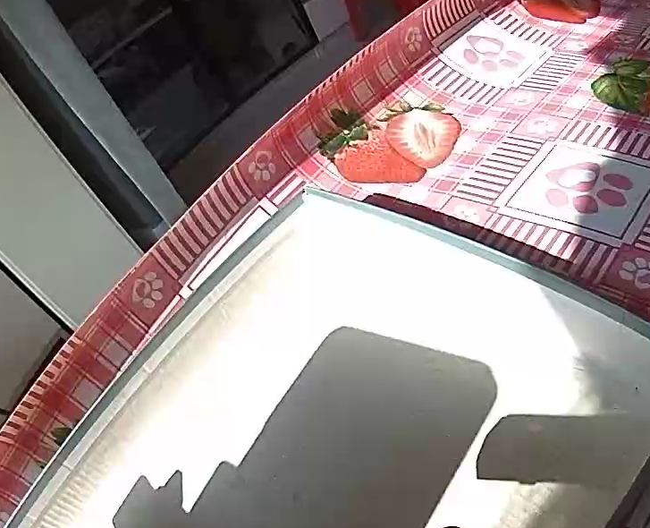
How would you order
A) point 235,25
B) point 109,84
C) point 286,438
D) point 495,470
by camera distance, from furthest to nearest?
point 235,25 → point 109,84 → point 286,438 → point 495,470

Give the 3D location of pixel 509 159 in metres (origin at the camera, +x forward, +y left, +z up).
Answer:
(0.299, -0.100, 0.063)

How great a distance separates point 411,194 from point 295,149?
7.5 centimetres

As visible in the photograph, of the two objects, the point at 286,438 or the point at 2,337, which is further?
the point at 2,337

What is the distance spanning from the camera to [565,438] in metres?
0.17

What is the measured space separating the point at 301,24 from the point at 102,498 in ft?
6.77

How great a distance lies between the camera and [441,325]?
0.23 meters

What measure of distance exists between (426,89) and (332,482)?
273 mm

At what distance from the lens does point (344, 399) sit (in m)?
0.22

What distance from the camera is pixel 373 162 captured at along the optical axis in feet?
1.10

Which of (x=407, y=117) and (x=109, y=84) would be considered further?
(x=109, y=84)

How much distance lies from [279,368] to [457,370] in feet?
0.27

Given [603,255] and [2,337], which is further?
[2,337]

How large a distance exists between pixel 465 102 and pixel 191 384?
0.25 meters

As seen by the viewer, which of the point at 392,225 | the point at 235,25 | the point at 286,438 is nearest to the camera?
the point at 286,438

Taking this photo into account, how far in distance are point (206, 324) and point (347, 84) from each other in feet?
0.57

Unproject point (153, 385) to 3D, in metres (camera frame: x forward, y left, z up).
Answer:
(0.256, 0.085, -0.054)

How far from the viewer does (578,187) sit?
263 millimetres

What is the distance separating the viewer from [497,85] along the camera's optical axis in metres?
0.36

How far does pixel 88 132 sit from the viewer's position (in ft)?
4.05

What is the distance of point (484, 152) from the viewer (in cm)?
31.1

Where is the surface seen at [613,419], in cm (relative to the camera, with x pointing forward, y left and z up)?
(16.7, -10.0, -5.1)

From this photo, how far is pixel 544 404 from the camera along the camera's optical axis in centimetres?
18.3
